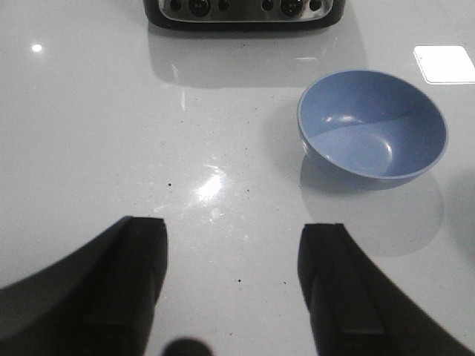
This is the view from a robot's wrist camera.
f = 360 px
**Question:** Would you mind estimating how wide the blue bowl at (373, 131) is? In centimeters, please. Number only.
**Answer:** 13.1

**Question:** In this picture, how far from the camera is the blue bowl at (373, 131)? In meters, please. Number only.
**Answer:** 0.393

